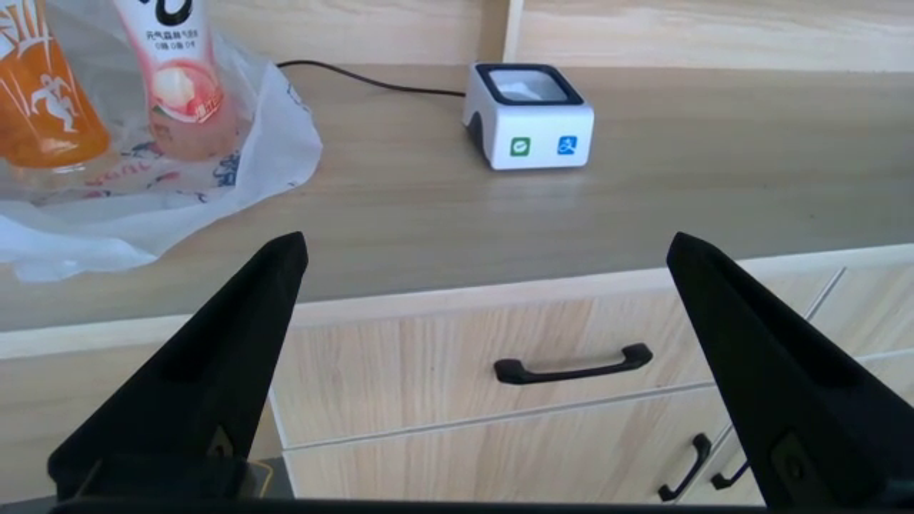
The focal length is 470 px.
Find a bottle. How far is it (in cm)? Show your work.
Pixel: (189, 102)
Edge pixels: (145, 85), (215, 65)
Apparent size = √((215 - 145)² + (85 - 65)²) = 73 px
True size ≈ 5.3 cm
Distance from the camera = focal length · true size / apparent size = 470 · 5.3 / 73 = 34.1 cm
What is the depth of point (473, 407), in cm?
37.8
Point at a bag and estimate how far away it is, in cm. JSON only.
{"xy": [103, 226], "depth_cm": 26.7}
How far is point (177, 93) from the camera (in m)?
0.362
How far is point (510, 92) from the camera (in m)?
0.420
